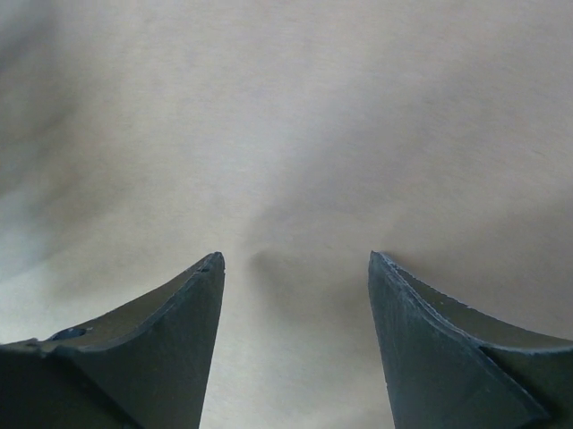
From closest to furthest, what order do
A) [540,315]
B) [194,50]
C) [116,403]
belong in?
[116,403], [540,315], [194,50]

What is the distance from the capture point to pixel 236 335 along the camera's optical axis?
0.605 feet

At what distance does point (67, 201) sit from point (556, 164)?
22.7 centimetres

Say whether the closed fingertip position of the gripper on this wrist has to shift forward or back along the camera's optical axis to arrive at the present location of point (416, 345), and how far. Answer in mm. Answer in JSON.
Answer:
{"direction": "back", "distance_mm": 60}

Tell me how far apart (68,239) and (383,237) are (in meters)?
0.17

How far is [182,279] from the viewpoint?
114 mm

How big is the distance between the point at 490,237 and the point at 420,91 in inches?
2.50

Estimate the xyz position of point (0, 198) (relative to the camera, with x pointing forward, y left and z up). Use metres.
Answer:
(0.224, 0.163, 0.009)

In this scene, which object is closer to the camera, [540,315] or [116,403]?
[116,403]

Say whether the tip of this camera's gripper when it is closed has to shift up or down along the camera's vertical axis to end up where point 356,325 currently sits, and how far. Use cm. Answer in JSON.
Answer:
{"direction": "down", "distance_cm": 3.1}

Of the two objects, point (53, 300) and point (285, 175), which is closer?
point (285, 175)

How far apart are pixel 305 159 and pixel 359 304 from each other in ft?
0.22

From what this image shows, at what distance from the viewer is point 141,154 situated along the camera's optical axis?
190 mm

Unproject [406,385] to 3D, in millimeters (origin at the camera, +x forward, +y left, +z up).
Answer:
(98, -31, -44)

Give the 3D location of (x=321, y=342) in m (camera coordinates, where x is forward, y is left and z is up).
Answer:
(0.172, -0.016, -0.057)

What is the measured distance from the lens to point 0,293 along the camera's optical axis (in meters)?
0.23

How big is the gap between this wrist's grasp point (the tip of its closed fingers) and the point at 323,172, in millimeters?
42

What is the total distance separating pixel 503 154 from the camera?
0.476 ft

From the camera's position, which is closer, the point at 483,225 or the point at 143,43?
the point at 483,225

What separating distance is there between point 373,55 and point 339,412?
155 millimetres

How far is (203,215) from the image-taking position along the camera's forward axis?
0.18 metres

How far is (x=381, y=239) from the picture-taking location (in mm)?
160

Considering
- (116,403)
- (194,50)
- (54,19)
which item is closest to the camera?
(116,403)

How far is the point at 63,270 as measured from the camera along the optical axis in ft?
0.70

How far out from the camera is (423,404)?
3.31 inches

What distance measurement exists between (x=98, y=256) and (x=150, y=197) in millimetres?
47

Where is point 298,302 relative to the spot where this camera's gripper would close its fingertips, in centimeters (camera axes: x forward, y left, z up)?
(2.4, -0.2, -2.2)
